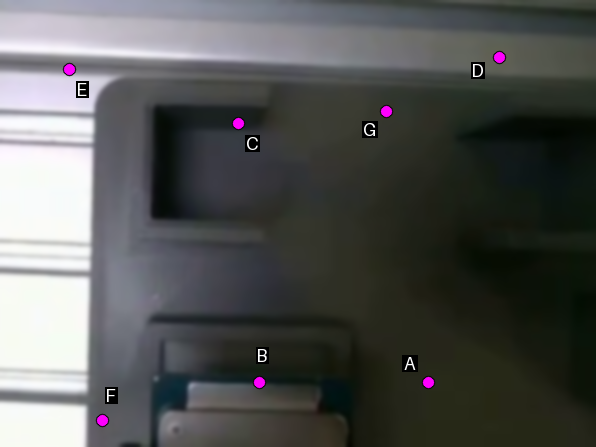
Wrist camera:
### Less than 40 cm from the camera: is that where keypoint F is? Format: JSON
{"value": true}

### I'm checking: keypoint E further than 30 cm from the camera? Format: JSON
{"value": false}

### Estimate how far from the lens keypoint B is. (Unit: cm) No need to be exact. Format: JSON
{"value_cm": 16}

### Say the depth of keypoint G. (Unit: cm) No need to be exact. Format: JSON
{"value_cm": 22}

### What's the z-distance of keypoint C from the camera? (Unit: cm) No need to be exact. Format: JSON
{"value_cm": 20}

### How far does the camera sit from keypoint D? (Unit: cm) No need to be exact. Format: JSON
{"value_cm": 23}

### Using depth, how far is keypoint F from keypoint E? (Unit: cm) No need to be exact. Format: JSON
{"value_cm": 11}

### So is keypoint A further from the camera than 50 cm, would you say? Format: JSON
{"value": false}

